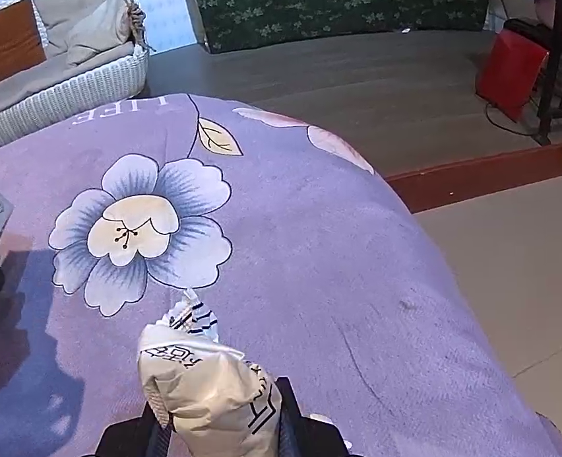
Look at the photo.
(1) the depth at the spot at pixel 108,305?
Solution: 23.3 cm.
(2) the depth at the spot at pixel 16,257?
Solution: 26.9 cm.
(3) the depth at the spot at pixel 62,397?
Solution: 18.9 cm.
